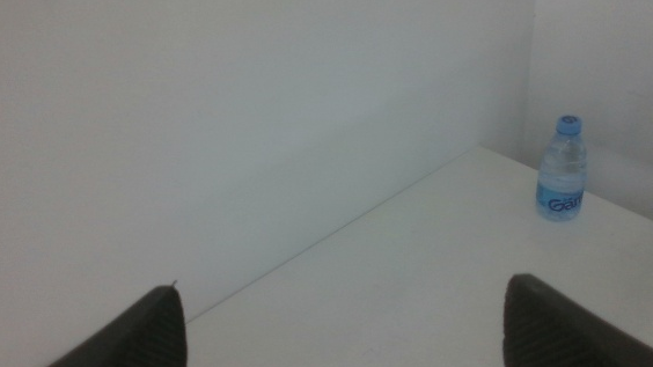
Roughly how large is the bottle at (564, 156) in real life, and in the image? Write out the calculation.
Real span: about 15.7 cm
Opposite edges: (556, 221), (570, 116)
Span in pixels = sqrt((570 - 556)^2 + (221 - 116)^2) = 106 px
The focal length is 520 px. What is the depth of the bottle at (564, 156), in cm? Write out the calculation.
Depth = focal length * real span / span in pixels = 520 * 15.7 / 106 = 77.0 cm
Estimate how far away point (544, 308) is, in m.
0.098
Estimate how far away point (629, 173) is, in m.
0.925
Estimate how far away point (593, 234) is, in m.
0.743
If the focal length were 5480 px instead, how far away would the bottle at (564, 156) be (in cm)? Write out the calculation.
Depth = focal length * real span / span in pixels = 5480 * 15.7 / 106 = 811.7 cm
